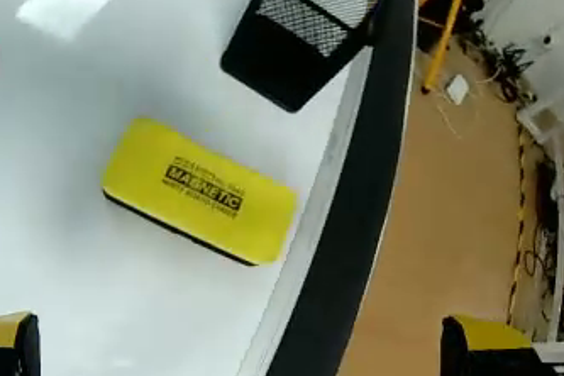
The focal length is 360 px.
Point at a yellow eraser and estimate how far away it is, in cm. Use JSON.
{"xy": [210, 200], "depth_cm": 19.9}
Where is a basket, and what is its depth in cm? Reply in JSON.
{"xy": [309, 19], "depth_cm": 18.7}
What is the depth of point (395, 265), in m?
1.184
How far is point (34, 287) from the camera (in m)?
0.174
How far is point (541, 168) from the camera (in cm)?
181.4
